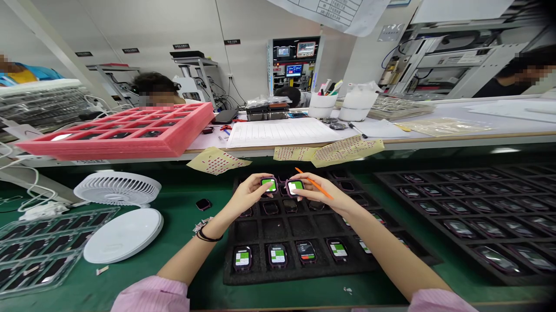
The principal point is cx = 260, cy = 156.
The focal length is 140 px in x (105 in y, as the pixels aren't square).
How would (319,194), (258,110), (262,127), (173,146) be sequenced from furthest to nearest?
(258,110), (262,127), (173,146), (319,194)

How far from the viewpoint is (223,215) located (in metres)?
0.255

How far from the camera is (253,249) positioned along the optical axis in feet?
1.059

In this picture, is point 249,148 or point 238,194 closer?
point 238,194

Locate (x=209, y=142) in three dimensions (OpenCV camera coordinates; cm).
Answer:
(-14.5, -5.5, 39.6)

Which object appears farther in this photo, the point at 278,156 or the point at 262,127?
the point at 262,127

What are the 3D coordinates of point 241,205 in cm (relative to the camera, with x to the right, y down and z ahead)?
(-3.6, 12.2, 26.0)

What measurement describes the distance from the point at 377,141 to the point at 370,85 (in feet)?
0.709

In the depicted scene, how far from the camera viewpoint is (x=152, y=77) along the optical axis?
82.1cm

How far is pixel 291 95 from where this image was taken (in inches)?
35.52

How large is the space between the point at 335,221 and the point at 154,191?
51.6 cm

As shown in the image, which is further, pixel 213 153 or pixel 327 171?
pixel 327 171

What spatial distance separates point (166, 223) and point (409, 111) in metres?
0.934

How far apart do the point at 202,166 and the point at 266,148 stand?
210mm

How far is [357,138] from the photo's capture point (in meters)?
0.347

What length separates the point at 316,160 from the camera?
410 mm

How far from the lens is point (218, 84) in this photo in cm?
278.8

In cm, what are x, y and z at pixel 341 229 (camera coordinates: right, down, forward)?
(20.7, 24.5, 35.2)

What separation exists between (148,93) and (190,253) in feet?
4.087

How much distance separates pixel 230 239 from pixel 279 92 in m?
1.043

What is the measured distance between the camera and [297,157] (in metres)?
0.396

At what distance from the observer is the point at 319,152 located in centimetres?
37.9

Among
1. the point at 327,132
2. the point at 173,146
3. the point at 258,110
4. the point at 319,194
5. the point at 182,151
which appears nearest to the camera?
the point at 319,194
